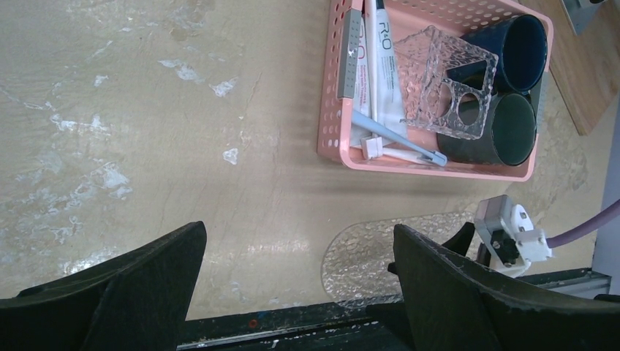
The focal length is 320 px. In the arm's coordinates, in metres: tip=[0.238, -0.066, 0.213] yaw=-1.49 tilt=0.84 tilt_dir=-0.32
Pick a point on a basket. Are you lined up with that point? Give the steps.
Basket: at (333, 121)
Where the gripper would land if lowered straight down: (228, 185)
Offset right in the image ≈ 0.097 m
Offset up in the image ≈ 0.066 m
Image right, in the arm's axes = (cos(yaw), sin(yaw)) = (cos(-1.49), sin(-1.49)) = (0.081, -0.997)
Image up, in the arm's axes = (-sin(yaw), cos(yaw)) = (0.997, 0.081)
Move = offset right × image right + offset up × image up = 0.097 × (0.081, -0.997) + 0.066 × (0.997, 0.081) = (0.074, -0.091) m
New position = tip + move = (0.238, -0.066) + (0.074, -0.091) = (0.312, -0.157) m
Distance to move = √(0.074² + (-0.091)²) = 0.117 m
Lined up (within 0.02 m)? 0.117 ≥ 0.02, so no
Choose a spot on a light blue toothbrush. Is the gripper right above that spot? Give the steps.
Light blue toothbrush: at (395, 136)
Where the gripper would land if lowered straight down: (228, 185)
Offset right in the image ≈ 0.194 m
Offset up in the image ≈ 0.055 m
Image right, in the arm's axes = (cos(yaw), sin(yaw)) = (cos(-1.49), sin(-1.49)) = (0.081, -0.997)
Image up, in the arm's axes = (-sin(yaw), cos(yaw)) = (0.997, 0.081)
Move = offset right × image right + offset up × image up = 0.194 × (0.081, -0.997) + 0.055 × (0.997, 0.081) = (0.071, -0.189) m
New position = tip + move = (0.238, -0.066) + (0.071, -0.189) = (0.309, -0.255) m
Distance to move = √(0.071² + (-0.189)²) = 0.202 m
Lined up (within 0.02 m)? 0.202 ≥ 0.02, so no
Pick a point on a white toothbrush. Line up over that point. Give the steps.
White toothbrush: at (387, 153)
Where the gripper would land if lowered straight down: (228, 185)
Offset right in the image ≈ 0.198 m
Offset up in the image ≈ 0.034 m
Image right, in the arm's axes = (cos(yaw), sin(yaw)) = (cos(-1.49), sin(-1.49)) = (0.081, -0.997)
Image up, in the arm's axes = (-sin(yaw), cos(yaw)) = (0.997, 0.081)
Move = offset right × image right + offset up × image up = 0.198 × (0.081, -0.997) + 0.034 × (0.997, 0.081) = (0.050, -0.195) m
New position = tip + move = (0.238, -0.066) + (0.050, -0.195) = (0.288, -0.261) m
Distance to move = √(0.050² + (-0.195)²) = 0.201 m
Lined up already (within 0.02 m)? 0.201 ≥ 0.02, so no
